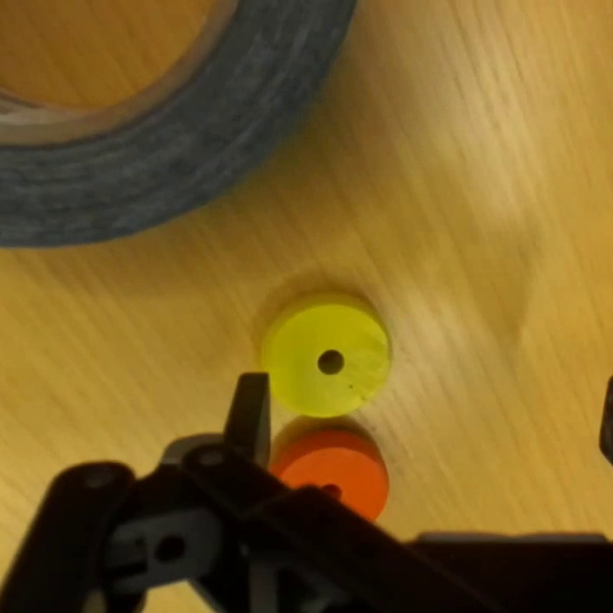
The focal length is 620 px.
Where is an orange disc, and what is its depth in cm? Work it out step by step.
Position in the image: (336, 463)
Edge pixels: (286, 442), (389, 486)
Span in the image = √((389 − 286)² + (486 − 442)²) = 112 px
Actual span ≈ 3.5 cm
Depth = focal length × actual span / span in the image = 620 × 3.5 / 112 = 19.4 cm
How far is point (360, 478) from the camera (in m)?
0.19
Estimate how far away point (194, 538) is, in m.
0.11
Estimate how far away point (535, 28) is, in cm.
16.0
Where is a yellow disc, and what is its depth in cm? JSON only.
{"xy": [301, 350], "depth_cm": 17.3}
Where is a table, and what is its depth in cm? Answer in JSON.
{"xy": [507, 214], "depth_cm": 17.7}
